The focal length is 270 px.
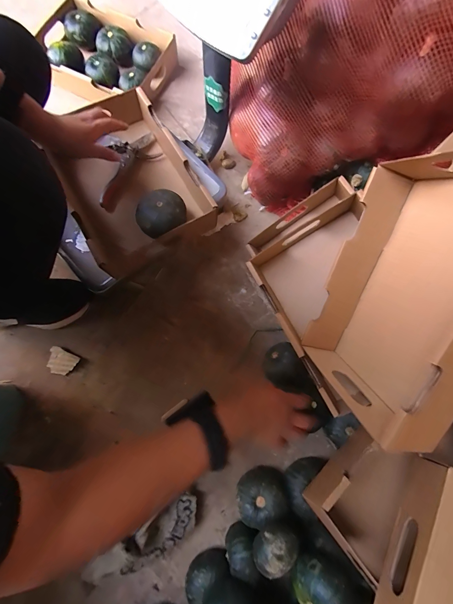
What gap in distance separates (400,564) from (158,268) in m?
0.580

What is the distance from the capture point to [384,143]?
536 mm

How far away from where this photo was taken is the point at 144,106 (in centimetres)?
51.9

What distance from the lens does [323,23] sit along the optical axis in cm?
42.0

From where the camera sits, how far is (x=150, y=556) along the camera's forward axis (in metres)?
0.436

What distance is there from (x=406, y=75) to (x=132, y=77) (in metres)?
0.578

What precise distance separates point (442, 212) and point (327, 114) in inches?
10.65

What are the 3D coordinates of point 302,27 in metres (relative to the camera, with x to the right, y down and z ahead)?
(0.120, -0.434, 0.433)

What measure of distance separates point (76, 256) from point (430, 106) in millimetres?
650

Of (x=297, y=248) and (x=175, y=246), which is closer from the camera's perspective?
(x=297, y=248)

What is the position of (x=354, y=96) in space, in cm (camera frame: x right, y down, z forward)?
(21.2, -34.1, 45.6)

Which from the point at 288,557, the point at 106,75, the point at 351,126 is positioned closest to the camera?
the point at 288,557

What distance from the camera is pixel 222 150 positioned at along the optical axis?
2.212 ft

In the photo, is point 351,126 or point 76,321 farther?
point 76,321

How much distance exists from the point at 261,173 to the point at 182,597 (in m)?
0.774

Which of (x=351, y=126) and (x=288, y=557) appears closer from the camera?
(x=288, y=557)

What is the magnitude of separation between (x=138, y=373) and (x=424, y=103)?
67.7cm

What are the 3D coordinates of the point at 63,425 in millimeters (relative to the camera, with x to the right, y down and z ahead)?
(-295, 224, 498)

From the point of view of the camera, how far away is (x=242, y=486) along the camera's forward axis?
18.46 inches

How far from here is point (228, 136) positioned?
25.67 inches

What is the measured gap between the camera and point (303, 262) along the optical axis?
20.84 inches

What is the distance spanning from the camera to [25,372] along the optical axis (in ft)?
1.783

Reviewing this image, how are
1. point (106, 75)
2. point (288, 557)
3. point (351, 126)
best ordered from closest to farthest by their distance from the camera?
1. point (288, 557)
2. point (351, 126)
3. point (106, 75)
